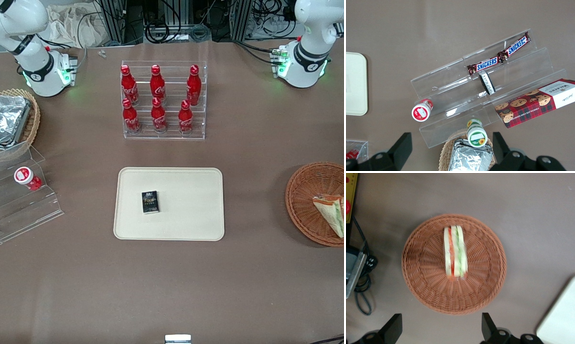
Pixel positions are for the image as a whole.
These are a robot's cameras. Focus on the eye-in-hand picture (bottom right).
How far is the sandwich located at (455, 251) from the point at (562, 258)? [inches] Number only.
12.9
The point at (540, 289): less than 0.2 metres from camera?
Nope.
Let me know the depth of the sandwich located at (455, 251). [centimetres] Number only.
33.4
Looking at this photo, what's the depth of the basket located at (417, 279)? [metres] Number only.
0.430
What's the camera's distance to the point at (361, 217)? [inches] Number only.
16.5
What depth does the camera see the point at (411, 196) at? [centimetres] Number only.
39.7
